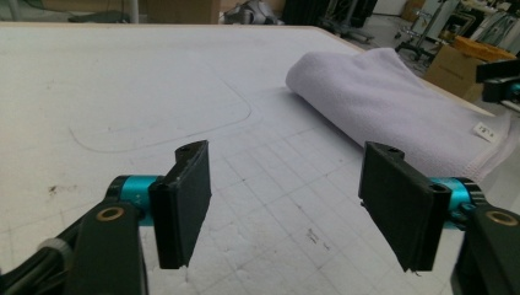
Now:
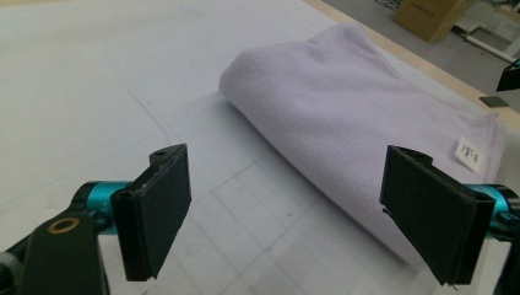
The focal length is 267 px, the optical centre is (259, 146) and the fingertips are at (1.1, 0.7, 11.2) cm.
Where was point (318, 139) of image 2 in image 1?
[363, 107]
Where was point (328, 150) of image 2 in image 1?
[370, 114]
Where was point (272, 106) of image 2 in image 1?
[329, 86]
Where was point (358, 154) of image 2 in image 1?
[394, 119]
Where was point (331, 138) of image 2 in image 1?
[373, 108]
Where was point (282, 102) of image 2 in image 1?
[336, 84]
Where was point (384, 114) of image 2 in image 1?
[414, 104]
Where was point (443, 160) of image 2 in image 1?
[462, 134]
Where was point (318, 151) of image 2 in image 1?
[363, 115]
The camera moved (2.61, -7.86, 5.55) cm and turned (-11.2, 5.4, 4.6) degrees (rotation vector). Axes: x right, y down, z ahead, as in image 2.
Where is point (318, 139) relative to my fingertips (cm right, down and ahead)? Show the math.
Match in image 1: (363, 107)
Lens distortion: small
With the camera's turn undone = (363, 107) rotated by (11.2, -5.4, -4.6) degrees = (334, 46)
Disparity in y = 46 - 139 = -93 px
Pixels from centre = 46 - 146 = -100 px
Depth = (focal length * move down - pixels from centre * move ahead) / disparity = (267 * (-7.86) - (-100) * 5.55) / (-93) = (-2098.62 - (-555)) / (-93) = -1543.62 / (-93) = 16.6 cm
Right of the camera = (x - centre x) * depth / focal length = (318 - 259) * 16.6 / 267 = 3.7 cm
Down from the camera = (y - centre y) * depth / focal length = (139 - 146) * 16.6 / 267 = -0.4 cm
From the fingertips = (right, down, depth) - fingertips = (3.7, -0.4, 16.6) - (1.1, 0.7, 11.2) = (2.6, -1.1, 5.4) cm
If I closed now, would that point be between the fingertips? no
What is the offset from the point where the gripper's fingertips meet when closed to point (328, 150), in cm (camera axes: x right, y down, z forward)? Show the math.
Match in image 1: (370, 114)
Lens distortion: small
With the camera's turn undone = (370, 114) rotated by (11.2, -5.4, -4.6) degrees = (341, 53)
Disparity in y = 53 - 150 = -97 px
Pixels from centre = 53 - 146 = -93 px
Depth = (focal length * move down - pixels from centre * move ahead) / disparity = (267 * (-7.86) - (-93) * 5.55) / (-97) = (-2098.62 - (-516.15)) / (-97) = -1582.47 / (-97) = 16.3 cm
Right of the camera = (x - centre x) * depth / focal length = (328 - 259) * 16.3 / 267 = 4.2 cm
Down from the camera = (y - centre y) * depth / focal length = (150 - 146) * 16.3 / 267 = 0.2 cm
From the fingertips = (right, down, depth) - fingertips = (4.2, 0.2, 16.3) - (1.1, 0.7, 11.2) = (3.1, -0.5, 5.1) cm
If I closed now, would that point be between the fingertips? no
